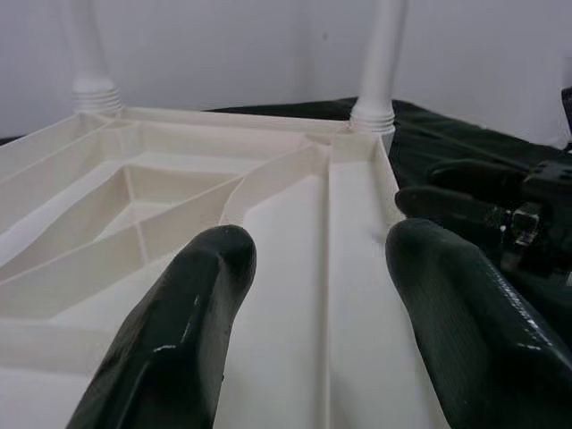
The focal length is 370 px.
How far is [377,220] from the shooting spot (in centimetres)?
26.9

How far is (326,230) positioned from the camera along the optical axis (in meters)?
0.258

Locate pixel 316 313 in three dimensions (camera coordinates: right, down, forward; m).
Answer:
(0.015, 0.051, 0.186)

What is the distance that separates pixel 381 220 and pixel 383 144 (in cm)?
12.6

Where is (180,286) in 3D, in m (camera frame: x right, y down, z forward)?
(-0.020, 0.013, 0.066)

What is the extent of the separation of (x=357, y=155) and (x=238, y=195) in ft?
0.474

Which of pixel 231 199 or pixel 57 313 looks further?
pixel 231 199

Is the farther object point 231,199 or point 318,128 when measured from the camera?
point 318,128

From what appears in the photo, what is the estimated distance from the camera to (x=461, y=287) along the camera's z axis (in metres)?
0.065

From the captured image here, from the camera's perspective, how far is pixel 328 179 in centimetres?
33.2

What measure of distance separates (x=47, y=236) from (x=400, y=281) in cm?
22.6

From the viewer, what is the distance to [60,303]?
0.190 meters

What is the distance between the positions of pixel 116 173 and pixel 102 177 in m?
0.036

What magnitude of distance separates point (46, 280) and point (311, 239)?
0.157 metres

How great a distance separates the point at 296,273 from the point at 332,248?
0.033m

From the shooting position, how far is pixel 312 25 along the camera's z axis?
0.556m

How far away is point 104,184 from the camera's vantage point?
0.918ft

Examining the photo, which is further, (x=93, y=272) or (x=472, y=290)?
(x=93, y=272)

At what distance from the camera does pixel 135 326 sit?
6.0 centimetres

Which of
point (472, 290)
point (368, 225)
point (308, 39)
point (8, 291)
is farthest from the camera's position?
point (308, 39)

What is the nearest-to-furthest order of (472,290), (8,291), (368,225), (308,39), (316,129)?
1. (472,290)
2. (8,291)
3. (368,225)
4. (316,129)
5. (308,39)

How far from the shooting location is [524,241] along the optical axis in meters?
0.193

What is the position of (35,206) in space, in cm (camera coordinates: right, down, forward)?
(-19.7, -0.8, 27.3)
